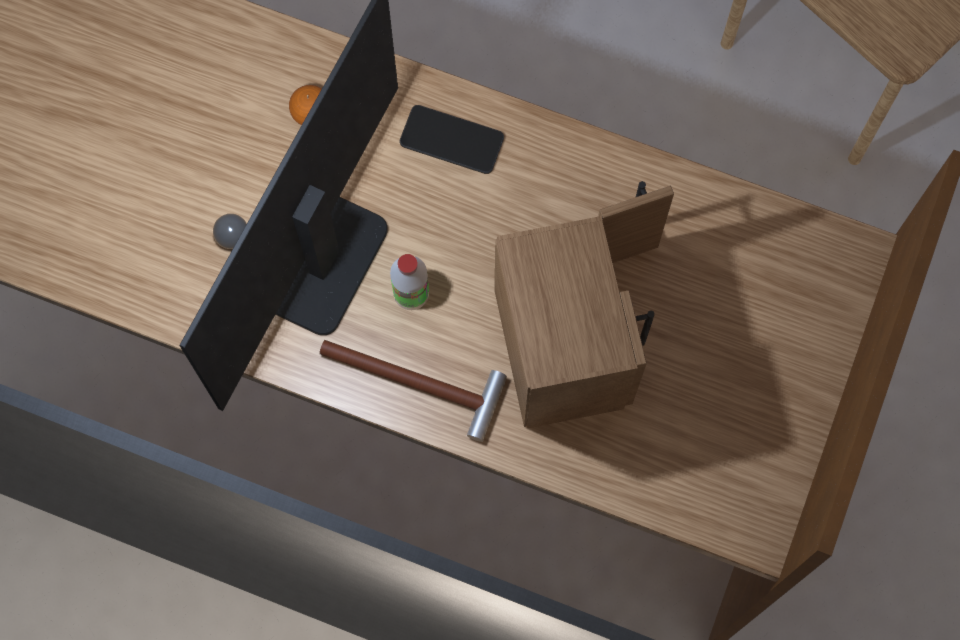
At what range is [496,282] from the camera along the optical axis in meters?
2.758

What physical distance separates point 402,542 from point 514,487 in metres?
1.468

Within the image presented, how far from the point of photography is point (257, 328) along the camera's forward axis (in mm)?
2686

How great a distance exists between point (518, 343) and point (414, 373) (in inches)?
10.96

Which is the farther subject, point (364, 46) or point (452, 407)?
point (452, 407)

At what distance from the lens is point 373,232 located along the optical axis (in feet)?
9.382

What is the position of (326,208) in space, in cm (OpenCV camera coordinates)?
(-22.8, -16.5, 264.5)

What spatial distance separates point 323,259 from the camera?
2773mm

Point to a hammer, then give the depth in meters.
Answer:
[428,384], 2.773 meters

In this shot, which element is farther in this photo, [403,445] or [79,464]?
[403,445]

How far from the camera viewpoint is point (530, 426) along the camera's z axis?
277.0 centimetres

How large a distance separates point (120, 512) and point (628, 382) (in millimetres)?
960

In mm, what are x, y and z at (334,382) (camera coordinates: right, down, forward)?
(-228, 98, 2801)

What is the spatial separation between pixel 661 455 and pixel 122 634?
1.351 meters

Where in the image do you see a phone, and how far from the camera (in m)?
(452, 139), 2.906 m

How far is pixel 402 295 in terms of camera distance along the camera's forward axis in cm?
276.3

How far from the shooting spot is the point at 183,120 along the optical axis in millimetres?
2925

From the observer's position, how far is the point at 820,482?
2.642m
